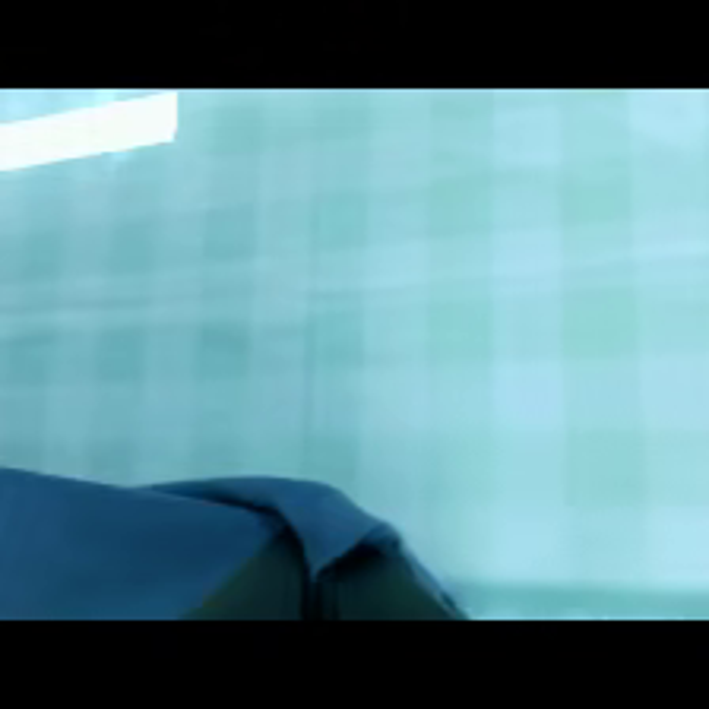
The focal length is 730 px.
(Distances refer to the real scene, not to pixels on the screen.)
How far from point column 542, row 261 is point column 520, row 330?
about 4.2 centimeters

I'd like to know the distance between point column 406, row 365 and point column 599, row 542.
about 14.7 centimeters

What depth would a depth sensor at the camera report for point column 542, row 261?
about 42.4 centimeters

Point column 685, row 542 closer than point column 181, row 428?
yes

